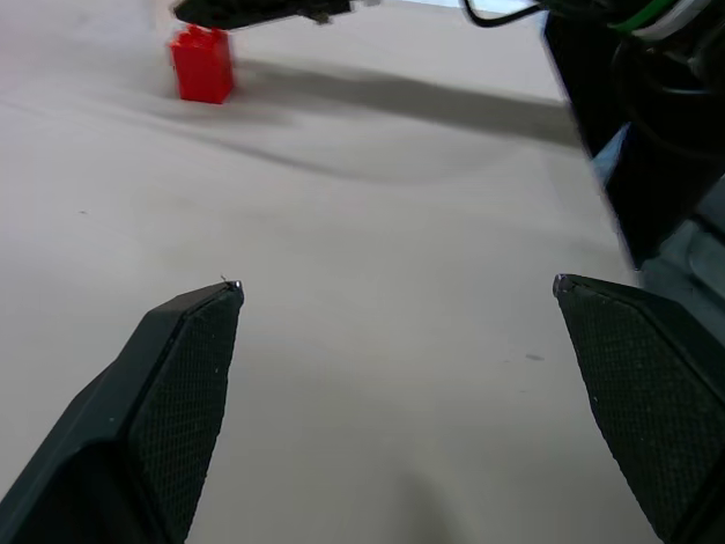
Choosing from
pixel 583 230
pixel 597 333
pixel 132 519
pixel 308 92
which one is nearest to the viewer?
pixel 132 519

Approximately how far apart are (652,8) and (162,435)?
330 millimetres

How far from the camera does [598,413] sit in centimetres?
8.6

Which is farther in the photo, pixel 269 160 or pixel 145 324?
pixel 269 160

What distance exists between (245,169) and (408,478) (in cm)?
18.9

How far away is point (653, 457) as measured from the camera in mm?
70

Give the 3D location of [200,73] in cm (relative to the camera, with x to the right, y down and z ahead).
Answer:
(-10.4, -12.8, 29.1)

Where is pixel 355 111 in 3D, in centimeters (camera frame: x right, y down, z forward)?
(-0.5, -11.1, 31.4)

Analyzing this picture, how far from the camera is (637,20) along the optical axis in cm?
26.9

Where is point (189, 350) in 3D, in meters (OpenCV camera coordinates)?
(-0.027, 0.012, 0.072)

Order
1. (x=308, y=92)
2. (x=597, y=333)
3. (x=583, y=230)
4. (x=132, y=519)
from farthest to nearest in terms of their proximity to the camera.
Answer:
(x=308, y=92), (x=583, y=230), (x=597, y=333), (x=132, y=519)

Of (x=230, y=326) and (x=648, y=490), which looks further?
(x=230, y=326)

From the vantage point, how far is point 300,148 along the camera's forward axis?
0.910 feet

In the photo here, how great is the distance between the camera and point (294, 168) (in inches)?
10.31

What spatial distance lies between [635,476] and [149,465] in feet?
0.245

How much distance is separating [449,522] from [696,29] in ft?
0.999

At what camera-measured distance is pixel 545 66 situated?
409mm

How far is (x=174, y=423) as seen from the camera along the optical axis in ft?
0.216

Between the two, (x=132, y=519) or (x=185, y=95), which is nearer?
(x=132, y=519)

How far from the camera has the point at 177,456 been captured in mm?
67

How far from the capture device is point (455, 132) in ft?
0.998
